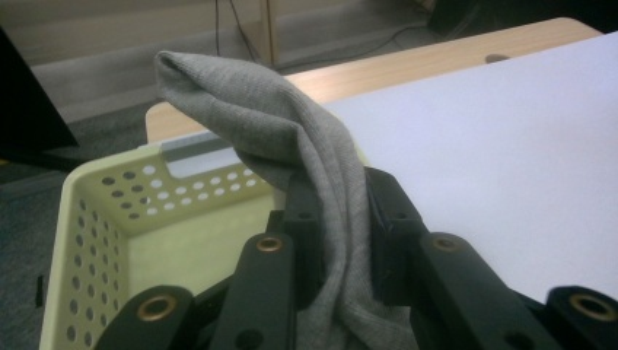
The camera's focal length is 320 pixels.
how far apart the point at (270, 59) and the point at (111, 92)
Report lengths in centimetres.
74.8 centimetres

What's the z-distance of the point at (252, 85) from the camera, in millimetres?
99 millimetres

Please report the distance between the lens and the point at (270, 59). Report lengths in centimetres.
158.2 centimetres

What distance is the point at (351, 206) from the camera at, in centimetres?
9.2 centimetres

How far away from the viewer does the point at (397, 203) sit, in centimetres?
8.5 centimetres

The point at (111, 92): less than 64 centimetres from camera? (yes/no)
no

